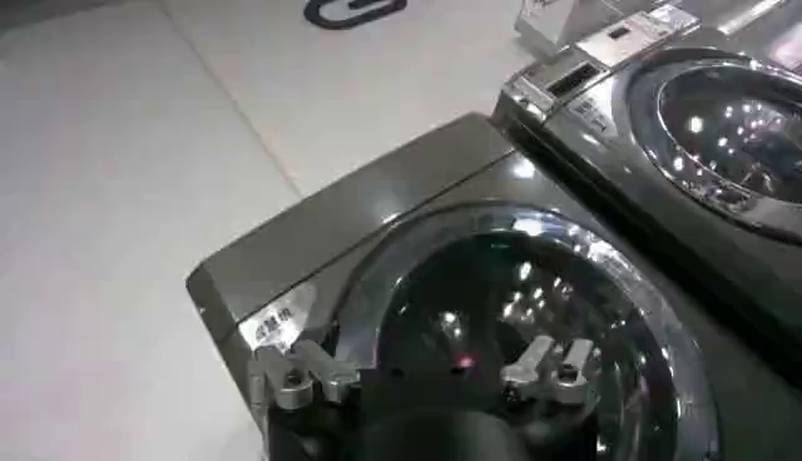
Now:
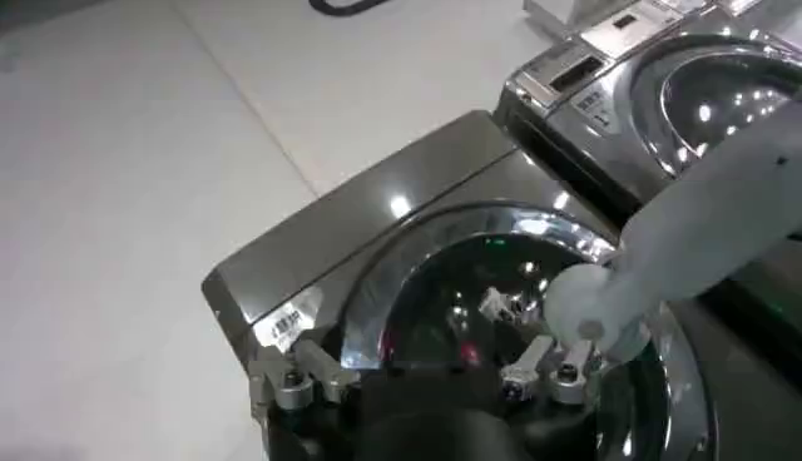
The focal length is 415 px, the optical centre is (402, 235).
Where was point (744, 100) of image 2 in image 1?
[735, 113]
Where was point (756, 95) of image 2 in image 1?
[746, 109]
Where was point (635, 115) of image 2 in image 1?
[632, 122]
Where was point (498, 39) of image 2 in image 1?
[489, 55]
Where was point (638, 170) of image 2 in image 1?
[637, 176]
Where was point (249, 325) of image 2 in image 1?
[236, 323]
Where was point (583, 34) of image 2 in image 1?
[579, 43]
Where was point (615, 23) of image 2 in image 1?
[610, 34]
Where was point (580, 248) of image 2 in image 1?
[579, 248]
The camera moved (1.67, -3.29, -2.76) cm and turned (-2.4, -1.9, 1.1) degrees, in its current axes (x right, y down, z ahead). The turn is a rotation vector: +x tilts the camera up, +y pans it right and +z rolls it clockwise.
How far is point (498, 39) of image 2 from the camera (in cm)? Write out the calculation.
In image 1: (489, 55)
Lens distortion: small
Corrected for the turn = (489, 55) rotated by (2.4, 1.9, -1.1) degrees = (502, 31)
Disparity in y = 31 - 39 = -8 px, too small to triangulate
Depth by eye ≈ 235.9 cm
